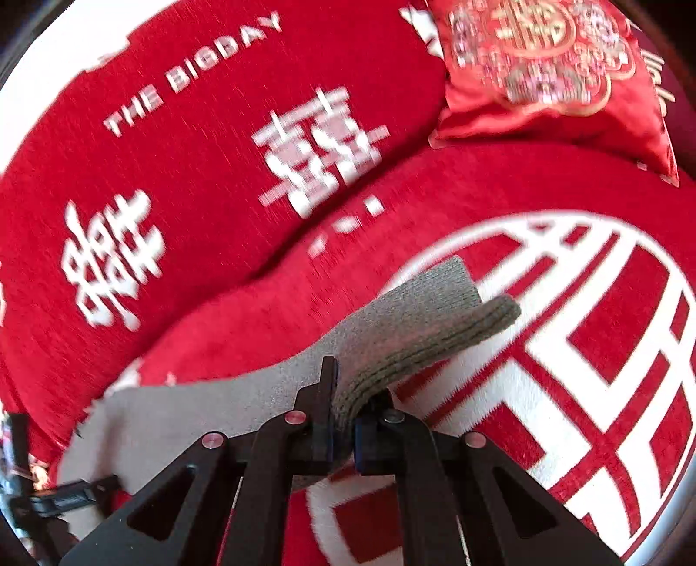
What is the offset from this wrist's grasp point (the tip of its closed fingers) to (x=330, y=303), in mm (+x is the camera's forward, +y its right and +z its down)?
(114, -11, -30)

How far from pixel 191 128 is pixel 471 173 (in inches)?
13.63

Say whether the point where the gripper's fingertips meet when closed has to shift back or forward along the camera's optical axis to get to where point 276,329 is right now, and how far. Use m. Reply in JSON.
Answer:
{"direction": "forward", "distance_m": 0.131}

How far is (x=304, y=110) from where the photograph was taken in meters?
0.28

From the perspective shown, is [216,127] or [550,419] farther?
[216,127]

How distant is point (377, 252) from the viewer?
0.817 ft

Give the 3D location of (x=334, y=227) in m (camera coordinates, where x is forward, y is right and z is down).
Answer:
(0.314, -0.008, -0.083)

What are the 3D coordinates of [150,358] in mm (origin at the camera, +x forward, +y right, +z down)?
(314, -280, 90)

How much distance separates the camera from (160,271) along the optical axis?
292mm

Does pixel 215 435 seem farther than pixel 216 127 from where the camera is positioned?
No

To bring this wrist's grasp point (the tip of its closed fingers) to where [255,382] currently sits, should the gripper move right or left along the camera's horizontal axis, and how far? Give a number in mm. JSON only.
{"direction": "left", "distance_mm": 61}

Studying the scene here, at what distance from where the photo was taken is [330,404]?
9.2 cm

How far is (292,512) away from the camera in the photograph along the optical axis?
0.12m

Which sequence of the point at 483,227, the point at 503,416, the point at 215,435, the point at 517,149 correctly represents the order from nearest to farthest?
the point at 215,435
the point at 503,416
the point at 483,227
the point at 517,149

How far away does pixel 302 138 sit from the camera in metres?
0.30

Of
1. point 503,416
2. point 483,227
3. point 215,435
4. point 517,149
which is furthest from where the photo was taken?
point 517,149

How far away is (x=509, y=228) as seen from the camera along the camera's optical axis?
0.600 feet

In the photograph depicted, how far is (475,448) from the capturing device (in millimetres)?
65

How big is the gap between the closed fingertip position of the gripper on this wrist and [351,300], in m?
0.11

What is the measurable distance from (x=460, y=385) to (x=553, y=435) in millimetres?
63

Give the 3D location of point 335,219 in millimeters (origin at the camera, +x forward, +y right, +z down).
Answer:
(324, -8, -96)

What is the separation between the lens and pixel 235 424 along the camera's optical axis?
0.513ft

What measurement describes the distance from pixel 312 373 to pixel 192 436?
11.7cm

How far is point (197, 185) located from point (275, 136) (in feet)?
0.38

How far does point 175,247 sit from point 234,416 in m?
0.24

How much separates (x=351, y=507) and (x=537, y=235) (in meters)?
0.22

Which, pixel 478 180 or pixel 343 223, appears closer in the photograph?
pixel 478 180
